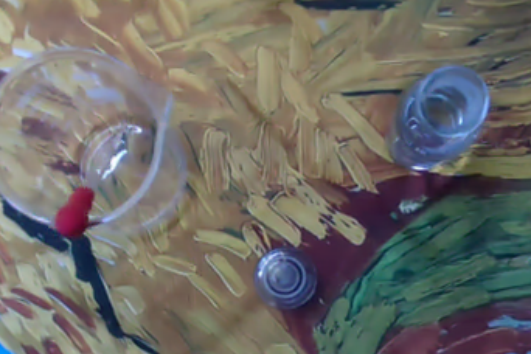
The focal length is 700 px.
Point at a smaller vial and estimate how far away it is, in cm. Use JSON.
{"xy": [284, 270], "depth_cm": 42.3}
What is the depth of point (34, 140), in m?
0.438
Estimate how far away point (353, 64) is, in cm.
42.5
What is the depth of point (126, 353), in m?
0.431
